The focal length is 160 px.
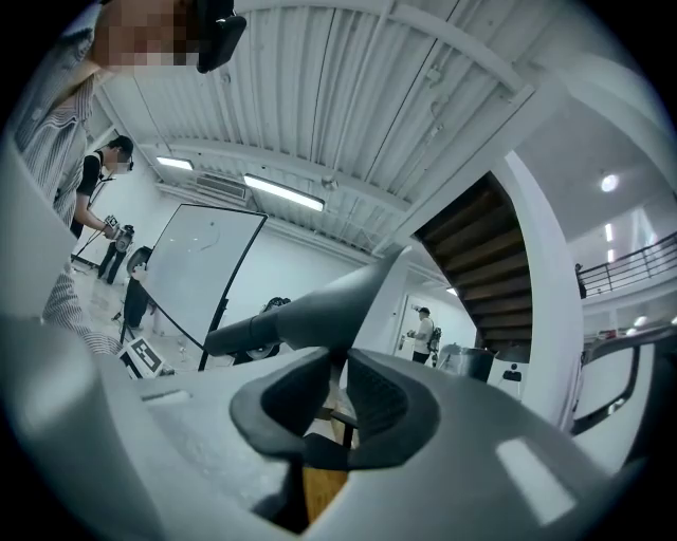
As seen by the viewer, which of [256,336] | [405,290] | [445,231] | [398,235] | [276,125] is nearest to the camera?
[256,336]

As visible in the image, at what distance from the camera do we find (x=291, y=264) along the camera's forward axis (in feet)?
10.592

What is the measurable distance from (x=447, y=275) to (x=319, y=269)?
2.376 meters

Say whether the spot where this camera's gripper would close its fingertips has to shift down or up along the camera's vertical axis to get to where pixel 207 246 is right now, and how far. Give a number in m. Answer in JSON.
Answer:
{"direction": "up", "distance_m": 0.217}

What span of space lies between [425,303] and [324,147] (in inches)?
151.00

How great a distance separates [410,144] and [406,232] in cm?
119.8

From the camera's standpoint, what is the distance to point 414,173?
1576 mm

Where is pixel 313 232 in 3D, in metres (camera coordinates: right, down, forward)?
(-0.506, -0.715, 3.062)

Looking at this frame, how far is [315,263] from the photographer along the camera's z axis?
3.336 m

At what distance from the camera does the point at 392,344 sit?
3.249 m

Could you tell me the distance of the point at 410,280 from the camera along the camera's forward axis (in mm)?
3717

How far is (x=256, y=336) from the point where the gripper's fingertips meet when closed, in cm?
12.5

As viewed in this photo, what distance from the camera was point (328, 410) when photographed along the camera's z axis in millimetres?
1660

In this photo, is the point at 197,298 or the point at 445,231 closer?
the point at 197,298

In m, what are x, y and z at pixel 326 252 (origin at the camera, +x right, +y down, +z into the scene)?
(-0.283, -0.376, 3.421)

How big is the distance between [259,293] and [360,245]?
7.657ft

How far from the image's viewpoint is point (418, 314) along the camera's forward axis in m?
3.539

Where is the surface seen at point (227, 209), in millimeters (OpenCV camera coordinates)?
(-881, -473, 1072)

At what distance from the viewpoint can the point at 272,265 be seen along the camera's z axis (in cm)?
314.3

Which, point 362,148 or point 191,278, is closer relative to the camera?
point 191,278

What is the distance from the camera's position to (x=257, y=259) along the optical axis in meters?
3.110

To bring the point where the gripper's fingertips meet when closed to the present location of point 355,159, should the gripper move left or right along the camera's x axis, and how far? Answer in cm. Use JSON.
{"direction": "right", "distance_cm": 20.1}

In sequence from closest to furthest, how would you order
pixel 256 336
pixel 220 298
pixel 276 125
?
1. pixel 256 336
2. pixel 220 298
3. pixel 276 125

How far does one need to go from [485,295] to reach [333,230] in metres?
2.920

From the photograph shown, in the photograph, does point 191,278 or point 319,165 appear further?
point 319,165

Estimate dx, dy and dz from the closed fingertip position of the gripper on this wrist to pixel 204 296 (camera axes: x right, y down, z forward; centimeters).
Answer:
(-84.2, 11.8, 72.0)

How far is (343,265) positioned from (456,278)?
217.6 centimetres
